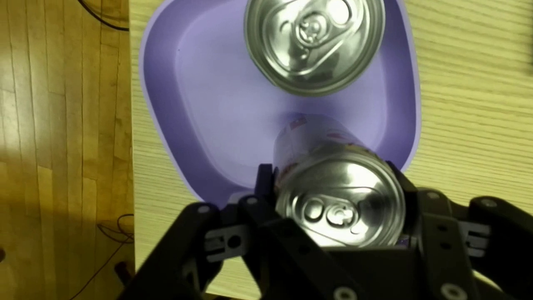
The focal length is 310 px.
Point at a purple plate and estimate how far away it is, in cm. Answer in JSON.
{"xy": [221, 111], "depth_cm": 24.3}
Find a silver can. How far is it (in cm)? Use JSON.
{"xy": [337, 186], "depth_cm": 13.3}
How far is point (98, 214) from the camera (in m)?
1.232
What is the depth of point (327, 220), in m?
0.136
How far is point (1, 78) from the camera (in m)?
1.041
